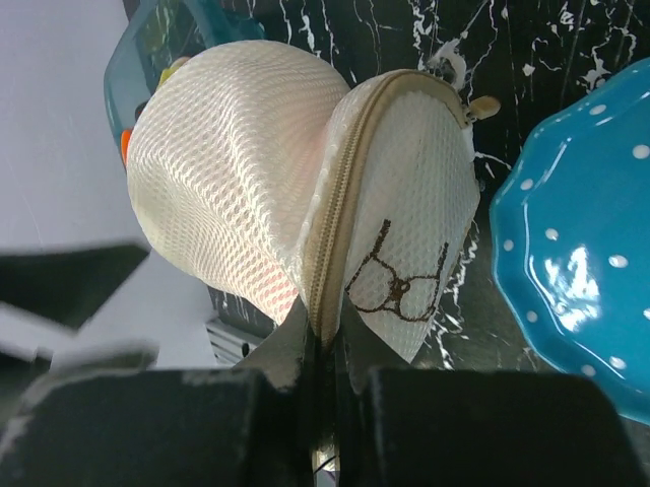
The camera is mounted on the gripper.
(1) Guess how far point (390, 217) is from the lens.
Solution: About 0.140 m.
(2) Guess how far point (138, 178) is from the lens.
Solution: About 0.191 m.
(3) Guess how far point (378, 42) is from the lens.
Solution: About 0.304 m.
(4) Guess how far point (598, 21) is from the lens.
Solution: About 0.203 m.
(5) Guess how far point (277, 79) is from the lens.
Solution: About 0.171 m.
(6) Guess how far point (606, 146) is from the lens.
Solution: About 0.208 m.
